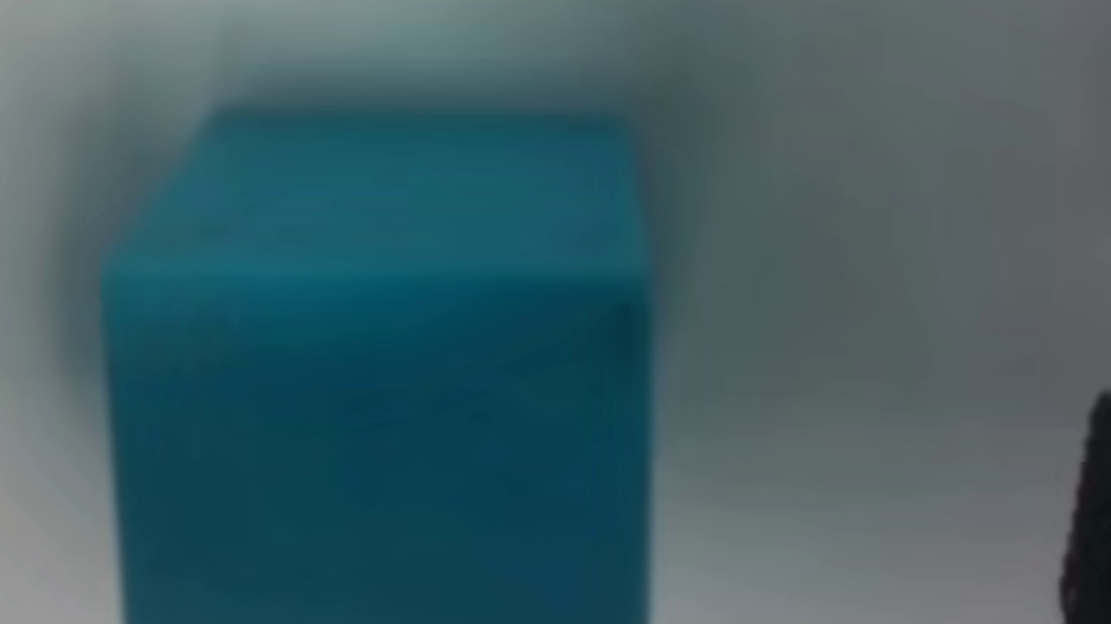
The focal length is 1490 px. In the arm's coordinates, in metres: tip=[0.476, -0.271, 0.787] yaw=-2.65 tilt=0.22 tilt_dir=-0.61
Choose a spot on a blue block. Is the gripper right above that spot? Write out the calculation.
Blue block: pixel (379, 318)
Where the gripper would land: (446, 482)
Error right in the image ≈ -0.004 m
Error up in the image ≈ 0.018 m
Image right, in the arm's axes = (cos(yaw), sin(yaw)) = (cos(-2.65), sin(-2.65)) = (-0.882, -0.472)
Image up, in the arm's axes = (-sin(yaw), cos(yaw)) = (0.472, -0.882)
Move = error right × image right + error up × image up = -0.004 × (-0.882, -0.472) + 0.018 × (0.472, -0.882) = (0.012, -0.014) m
New position = tip + move = (0.476, -0.271) + (0.012, -0.014) = (0.488, -0.285) m
Distance to move = √(0.012² + (-0.014)²) = 0.018 m
Lined up (within 0.02 m)? 0.018 < 0.02, so yes
